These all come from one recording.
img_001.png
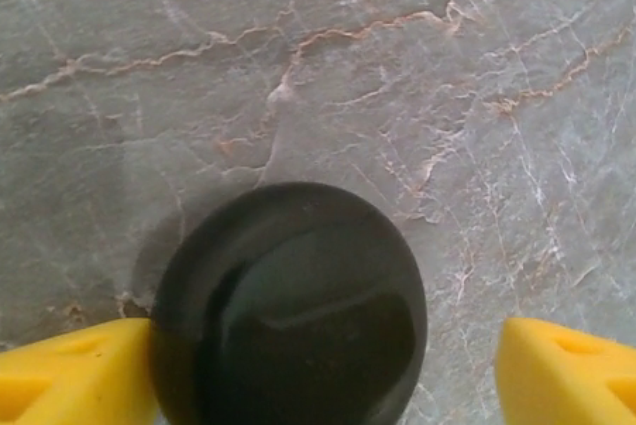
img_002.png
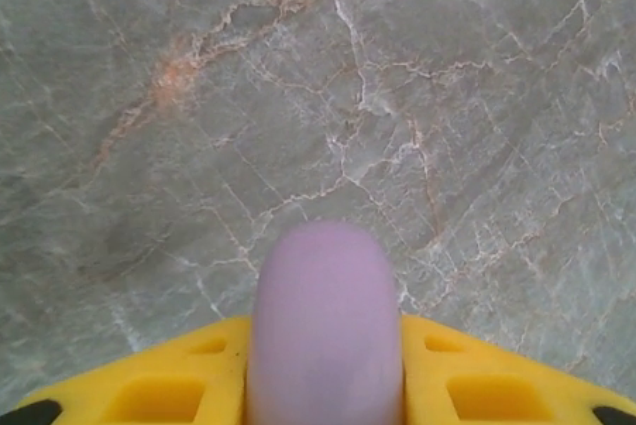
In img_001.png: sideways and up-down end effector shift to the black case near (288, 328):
left by 0.5 centimeters and up by 1.0 centimeters
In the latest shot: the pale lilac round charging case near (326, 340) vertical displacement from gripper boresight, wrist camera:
up by 2.1 centimeters
